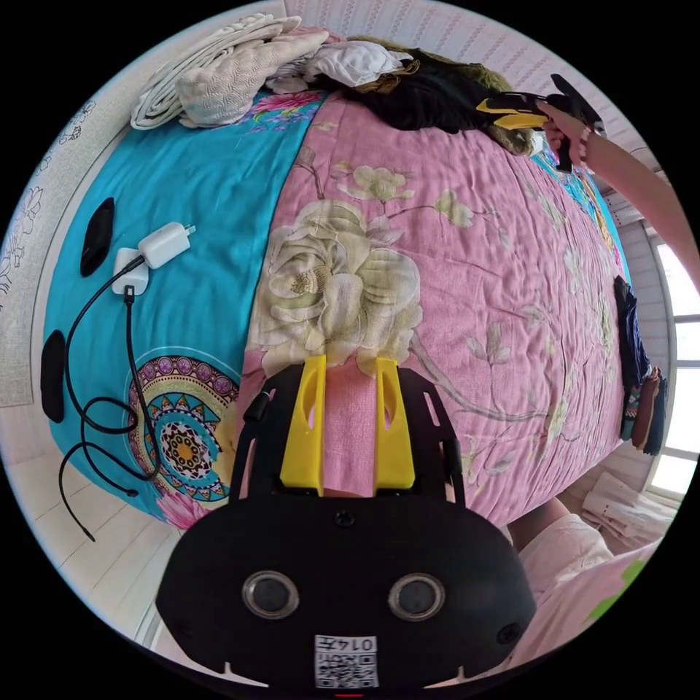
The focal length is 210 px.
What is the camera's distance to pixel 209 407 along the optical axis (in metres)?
0.129

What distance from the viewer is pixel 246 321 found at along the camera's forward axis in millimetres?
133

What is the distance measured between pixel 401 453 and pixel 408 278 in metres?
0.131

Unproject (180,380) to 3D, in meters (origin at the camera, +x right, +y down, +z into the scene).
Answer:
(-0.136, 0.018, 0.127)

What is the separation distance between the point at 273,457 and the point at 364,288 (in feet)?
0.408

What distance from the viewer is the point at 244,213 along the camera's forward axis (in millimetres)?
135

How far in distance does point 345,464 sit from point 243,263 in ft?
0.554

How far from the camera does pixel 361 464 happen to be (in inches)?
5.39

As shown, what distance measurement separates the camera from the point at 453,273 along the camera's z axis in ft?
0.520

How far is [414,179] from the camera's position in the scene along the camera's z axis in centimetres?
15.1

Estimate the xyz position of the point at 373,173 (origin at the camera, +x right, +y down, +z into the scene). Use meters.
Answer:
(0.019, -0.174, 0.146)

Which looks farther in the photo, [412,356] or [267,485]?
[412,356]

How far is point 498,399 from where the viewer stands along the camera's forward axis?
158 millimetres

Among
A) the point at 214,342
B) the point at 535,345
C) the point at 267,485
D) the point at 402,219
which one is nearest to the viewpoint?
the point at 267,485

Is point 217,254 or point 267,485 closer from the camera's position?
point 267,485

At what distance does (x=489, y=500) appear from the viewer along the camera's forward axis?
17.1 cm

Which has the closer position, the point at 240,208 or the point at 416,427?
the point at 416,427

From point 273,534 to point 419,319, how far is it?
15.3 cm

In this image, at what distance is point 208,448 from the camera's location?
0.128 m

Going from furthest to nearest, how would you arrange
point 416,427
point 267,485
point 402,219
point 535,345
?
point 535,345
point 402,219
point 416,427
point 267,485

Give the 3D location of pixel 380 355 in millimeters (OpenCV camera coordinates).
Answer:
(19, -1, 143)

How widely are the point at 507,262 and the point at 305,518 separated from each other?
260mm

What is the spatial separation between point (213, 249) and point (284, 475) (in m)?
0.176
